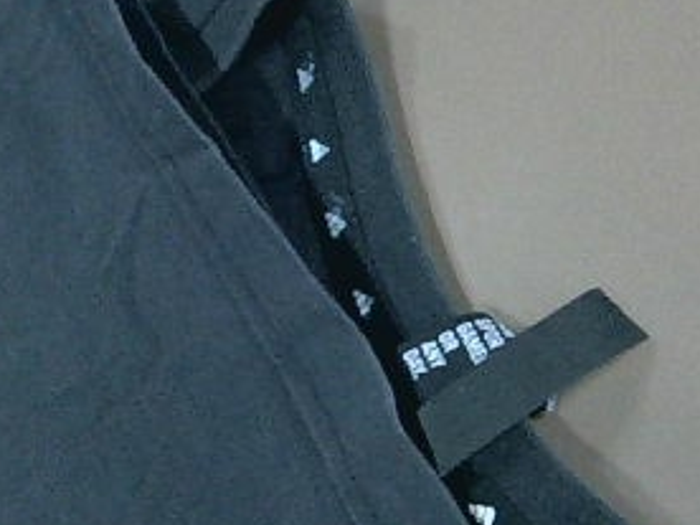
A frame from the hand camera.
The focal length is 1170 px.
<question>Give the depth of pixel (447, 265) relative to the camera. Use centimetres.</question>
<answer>The depth is 26.9 centimetres.</answer>
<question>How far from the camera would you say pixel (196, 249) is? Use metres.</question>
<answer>It's roughly 0.275 metres from the lens.</answer>
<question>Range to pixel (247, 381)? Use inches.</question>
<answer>The depth is 10.3 inches.</answer>
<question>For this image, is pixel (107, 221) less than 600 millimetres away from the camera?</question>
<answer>yes</answer>
